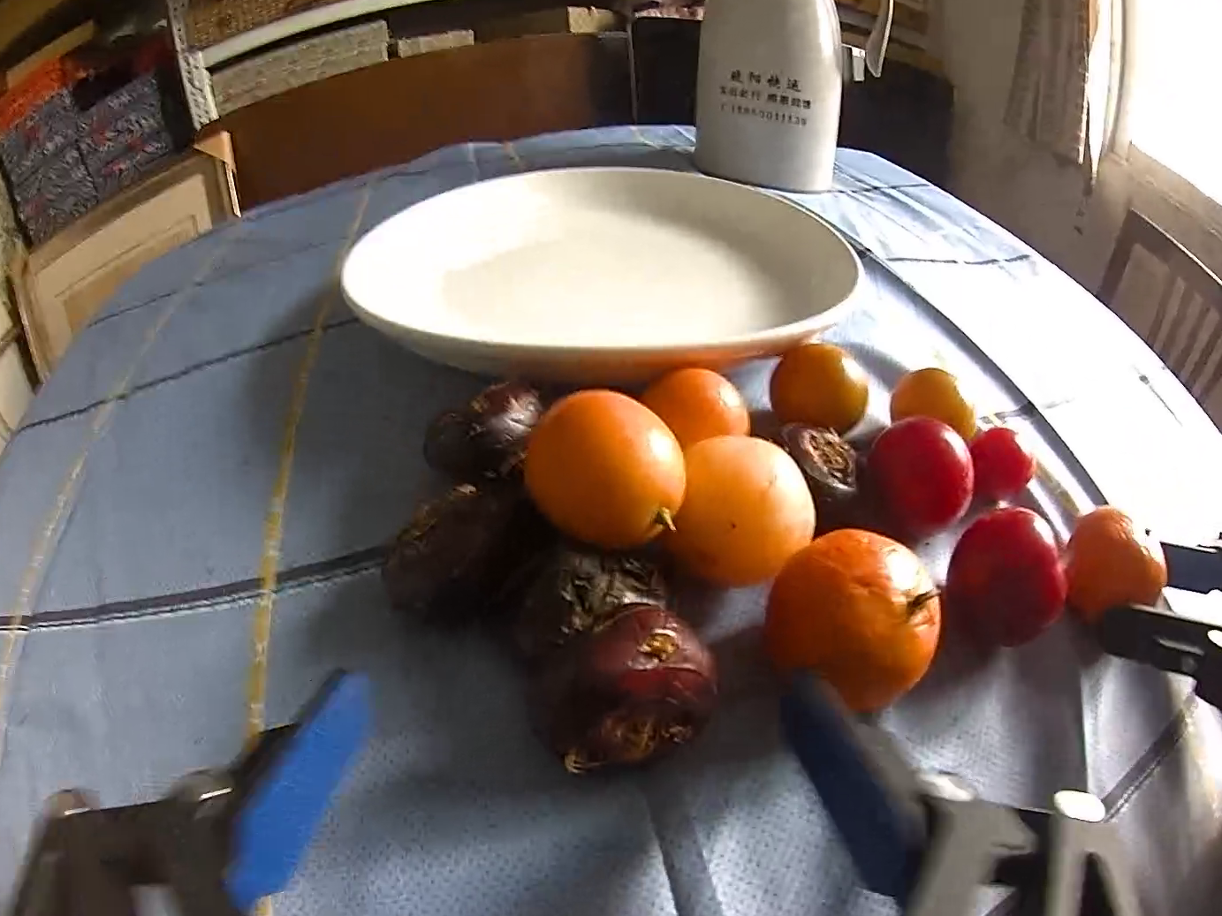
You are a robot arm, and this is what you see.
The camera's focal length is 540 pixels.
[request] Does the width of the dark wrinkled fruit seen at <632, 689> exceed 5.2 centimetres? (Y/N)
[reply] N
